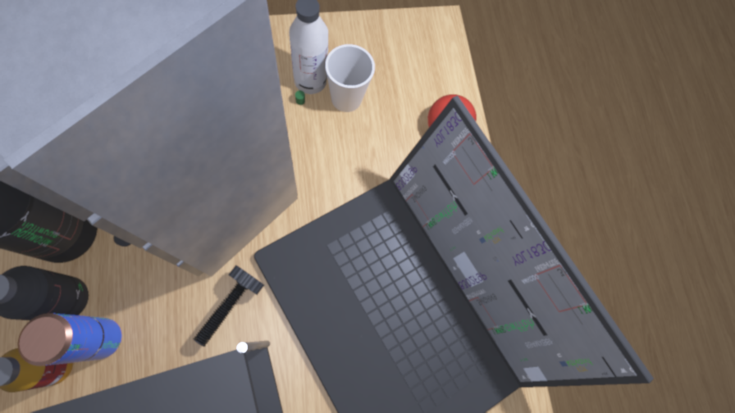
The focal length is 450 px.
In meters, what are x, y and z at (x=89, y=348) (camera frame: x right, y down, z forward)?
(-0.319, 0.164, 0.521)

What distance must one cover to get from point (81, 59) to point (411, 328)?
1.666ft

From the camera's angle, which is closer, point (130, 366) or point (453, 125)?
point (453, 125)

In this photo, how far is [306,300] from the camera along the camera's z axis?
24.74 inches

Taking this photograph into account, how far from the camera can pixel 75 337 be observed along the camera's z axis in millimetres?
485

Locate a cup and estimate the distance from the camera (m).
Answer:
(350,73), 0.707 m

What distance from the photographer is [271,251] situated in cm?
64.2

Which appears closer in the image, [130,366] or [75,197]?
[75,197]

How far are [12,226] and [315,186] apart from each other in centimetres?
36.6

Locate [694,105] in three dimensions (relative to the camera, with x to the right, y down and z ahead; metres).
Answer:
(1.353, -0.419, 1.877)

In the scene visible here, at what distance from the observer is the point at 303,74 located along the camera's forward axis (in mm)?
678

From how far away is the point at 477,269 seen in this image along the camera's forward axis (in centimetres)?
59.5

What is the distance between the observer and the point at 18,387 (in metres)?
0.505

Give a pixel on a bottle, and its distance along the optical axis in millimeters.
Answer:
(28, 374), 507 millimeters

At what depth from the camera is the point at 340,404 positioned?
1.956 feet

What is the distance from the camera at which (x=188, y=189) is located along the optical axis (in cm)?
38.6

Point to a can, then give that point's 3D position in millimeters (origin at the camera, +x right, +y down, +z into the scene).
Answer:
[68,339], at (-314, 140, 476)

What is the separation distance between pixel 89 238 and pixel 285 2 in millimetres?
1477

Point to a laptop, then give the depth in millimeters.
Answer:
(442, 288), 652 millimeters

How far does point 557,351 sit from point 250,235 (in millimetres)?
418

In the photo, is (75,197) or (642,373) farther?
(642,373)
